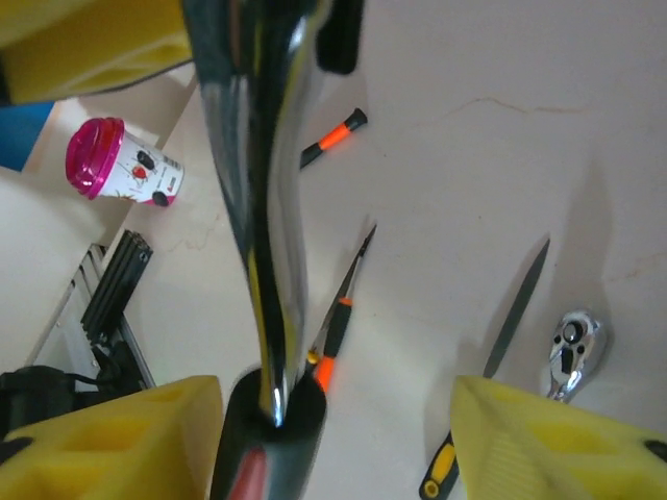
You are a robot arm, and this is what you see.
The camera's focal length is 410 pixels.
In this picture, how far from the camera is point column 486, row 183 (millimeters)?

~279 mm

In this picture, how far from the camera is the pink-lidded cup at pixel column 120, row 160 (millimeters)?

~458 mm

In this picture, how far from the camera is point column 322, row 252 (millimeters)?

~354 mm

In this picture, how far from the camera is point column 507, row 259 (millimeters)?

~259 mm

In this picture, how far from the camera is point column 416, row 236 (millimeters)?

~302 mm

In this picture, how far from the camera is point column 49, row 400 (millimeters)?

~373 mm

